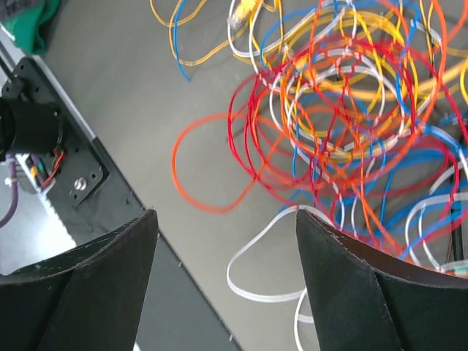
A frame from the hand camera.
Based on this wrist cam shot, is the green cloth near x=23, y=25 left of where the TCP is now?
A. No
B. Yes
B
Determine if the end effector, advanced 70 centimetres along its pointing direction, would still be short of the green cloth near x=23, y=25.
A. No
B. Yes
A
